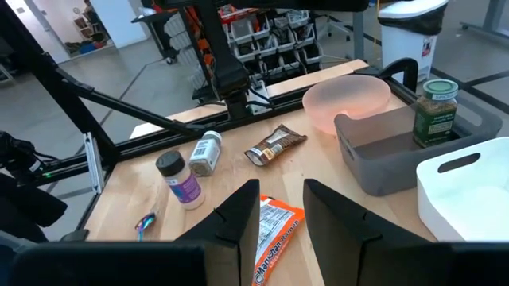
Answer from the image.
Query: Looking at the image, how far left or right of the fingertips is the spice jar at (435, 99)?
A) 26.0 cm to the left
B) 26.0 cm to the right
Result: B
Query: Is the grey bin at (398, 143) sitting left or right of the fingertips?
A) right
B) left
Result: A
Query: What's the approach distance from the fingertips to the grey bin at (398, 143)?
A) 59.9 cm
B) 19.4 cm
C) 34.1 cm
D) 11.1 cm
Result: C
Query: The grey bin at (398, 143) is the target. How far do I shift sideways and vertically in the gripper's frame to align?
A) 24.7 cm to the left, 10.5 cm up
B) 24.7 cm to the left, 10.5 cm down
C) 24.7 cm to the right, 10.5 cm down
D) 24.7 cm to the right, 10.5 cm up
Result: C
